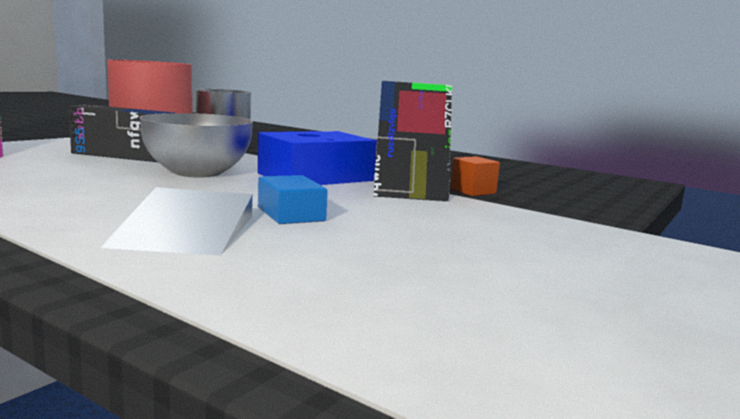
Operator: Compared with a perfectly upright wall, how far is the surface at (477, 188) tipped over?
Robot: ~1°
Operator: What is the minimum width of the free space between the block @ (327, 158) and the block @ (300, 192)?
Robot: ~6.0cm
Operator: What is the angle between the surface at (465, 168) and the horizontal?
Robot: ~90°
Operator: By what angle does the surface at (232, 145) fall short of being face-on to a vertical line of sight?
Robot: ~77°
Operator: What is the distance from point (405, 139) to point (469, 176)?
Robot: ~6.5cm
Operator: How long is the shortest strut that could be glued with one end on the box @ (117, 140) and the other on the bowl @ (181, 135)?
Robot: ~0.9cm
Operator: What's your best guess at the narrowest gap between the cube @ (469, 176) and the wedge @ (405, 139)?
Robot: ~0.7cm
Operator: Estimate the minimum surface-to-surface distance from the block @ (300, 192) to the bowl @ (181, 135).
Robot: ~8.5cm
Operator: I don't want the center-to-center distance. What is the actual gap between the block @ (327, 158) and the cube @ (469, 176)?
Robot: ~6.7cm
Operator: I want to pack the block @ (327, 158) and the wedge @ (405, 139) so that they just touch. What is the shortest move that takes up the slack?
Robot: ~0.4cm
